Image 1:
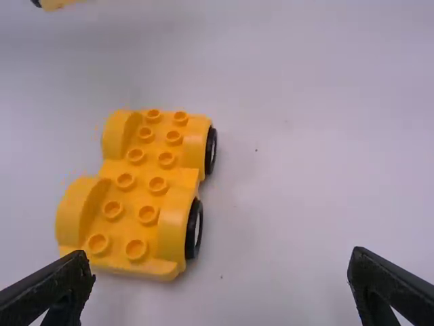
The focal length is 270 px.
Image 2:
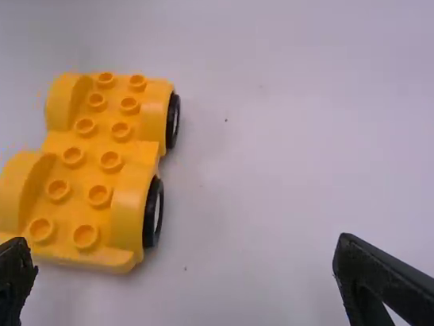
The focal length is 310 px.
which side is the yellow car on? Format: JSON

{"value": "left"}

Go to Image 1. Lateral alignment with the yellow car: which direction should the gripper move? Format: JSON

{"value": "left"}

